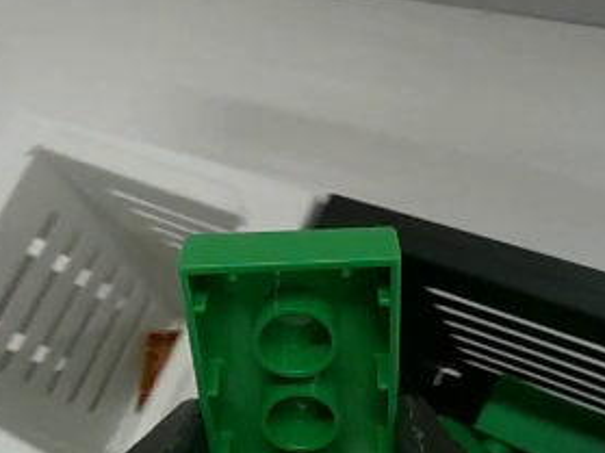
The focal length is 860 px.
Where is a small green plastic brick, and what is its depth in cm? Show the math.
Location: (291, 311)
Opposite edges: (200, 396), (395, 392)
Span in the image = √((395 − 200)² + (396 − 392)²) = 195 px
True span ≈ 3.0 cm
Depth = focal length × true span ÷ span in the image = 860 × 3.0 ÷ 195 = 13.2 cm
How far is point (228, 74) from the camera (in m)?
0.404
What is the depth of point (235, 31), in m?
0.413
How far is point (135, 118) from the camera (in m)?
0.412
